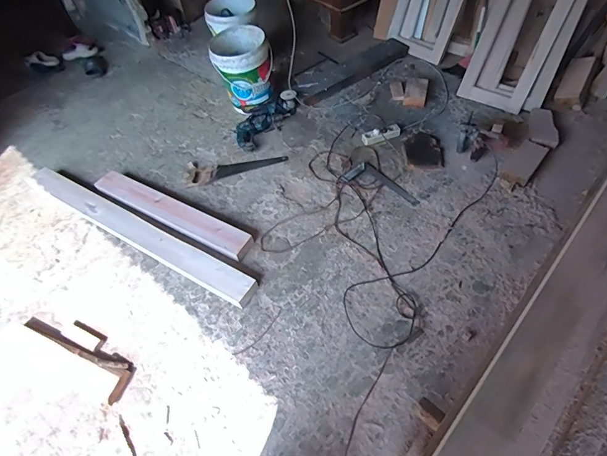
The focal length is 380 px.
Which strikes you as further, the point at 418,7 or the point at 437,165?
the point at 418,7

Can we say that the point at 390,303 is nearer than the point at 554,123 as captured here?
Yes

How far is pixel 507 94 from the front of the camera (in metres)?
2.004

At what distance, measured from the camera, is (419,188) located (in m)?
1.768

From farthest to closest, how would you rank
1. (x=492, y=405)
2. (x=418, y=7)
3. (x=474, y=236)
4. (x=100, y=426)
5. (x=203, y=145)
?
(x=418, y=7) > (x=203, y=145) > (x=474, y=236) > (x=100, y=426) > (x=492, y=405)

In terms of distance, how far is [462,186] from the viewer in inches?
68.25

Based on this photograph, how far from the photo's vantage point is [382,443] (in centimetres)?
118.6

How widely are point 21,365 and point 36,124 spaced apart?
1425mm

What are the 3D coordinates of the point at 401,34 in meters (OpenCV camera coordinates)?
(0.642, -1.263, 2.463)

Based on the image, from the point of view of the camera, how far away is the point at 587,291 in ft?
1.728

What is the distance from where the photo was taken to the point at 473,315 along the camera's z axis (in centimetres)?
138.4

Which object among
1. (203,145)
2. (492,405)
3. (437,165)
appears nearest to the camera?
(492,405)

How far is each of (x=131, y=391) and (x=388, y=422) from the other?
35.06 inches

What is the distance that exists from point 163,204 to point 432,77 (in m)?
1.659

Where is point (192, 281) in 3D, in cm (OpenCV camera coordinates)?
(-45.1, 22.0, 160.2)

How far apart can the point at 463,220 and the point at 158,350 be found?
135.1cm

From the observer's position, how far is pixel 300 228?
5.630 feet

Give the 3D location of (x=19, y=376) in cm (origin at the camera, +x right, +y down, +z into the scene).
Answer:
(-102.5, 53.7, 145.0)

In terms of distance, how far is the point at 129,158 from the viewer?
2081mm

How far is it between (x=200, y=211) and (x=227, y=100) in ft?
2.799

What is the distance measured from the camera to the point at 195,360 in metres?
1.426

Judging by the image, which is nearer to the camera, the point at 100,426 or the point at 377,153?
the point at 100,426

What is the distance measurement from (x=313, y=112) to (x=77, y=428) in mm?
1764
